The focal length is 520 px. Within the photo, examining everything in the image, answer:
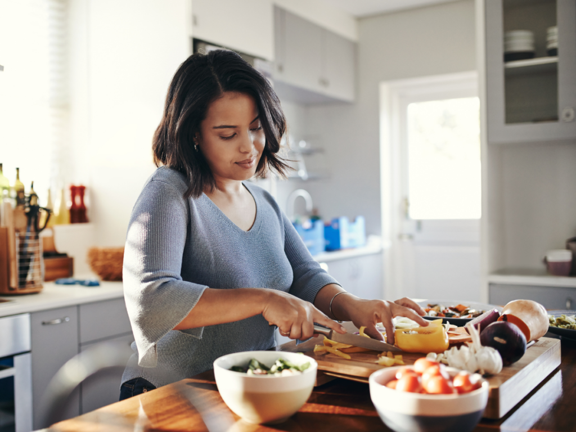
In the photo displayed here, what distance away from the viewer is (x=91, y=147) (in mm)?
3012

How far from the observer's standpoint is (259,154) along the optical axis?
4.17ft

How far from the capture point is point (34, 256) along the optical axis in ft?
7.14

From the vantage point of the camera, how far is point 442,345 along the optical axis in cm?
94

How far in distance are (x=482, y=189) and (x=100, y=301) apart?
78.3 inches

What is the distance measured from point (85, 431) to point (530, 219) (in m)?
2.83

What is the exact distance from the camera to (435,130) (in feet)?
13.7

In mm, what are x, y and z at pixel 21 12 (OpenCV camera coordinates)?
(-1431, -1090, 2805)

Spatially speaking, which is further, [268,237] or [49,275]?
[49,275]

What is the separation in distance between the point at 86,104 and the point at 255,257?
7.16 feet

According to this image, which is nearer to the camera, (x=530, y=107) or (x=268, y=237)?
(x=268, y=237)

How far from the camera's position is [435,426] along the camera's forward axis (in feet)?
2.07

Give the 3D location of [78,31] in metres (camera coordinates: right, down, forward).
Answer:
(-1.21, -1.06, 3.02)

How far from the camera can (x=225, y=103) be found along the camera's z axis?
3.92 ft

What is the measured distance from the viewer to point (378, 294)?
4.21 metres

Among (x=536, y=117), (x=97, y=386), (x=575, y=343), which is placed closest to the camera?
(x=575, y=343)

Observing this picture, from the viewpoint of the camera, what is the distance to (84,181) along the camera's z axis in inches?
120

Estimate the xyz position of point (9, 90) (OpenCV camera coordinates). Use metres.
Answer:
(-1.47, -0.66, 2.76)

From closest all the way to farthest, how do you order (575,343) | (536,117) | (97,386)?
(575,343) → (97,386) → (536,117)

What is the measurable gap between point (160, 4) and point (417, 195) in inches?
98.9

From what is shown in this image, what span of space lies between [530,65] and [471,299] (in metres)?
1.94

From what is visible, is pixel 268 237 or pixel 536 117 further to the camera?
pixel 536 117

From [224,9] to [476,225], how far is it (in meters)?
2.43
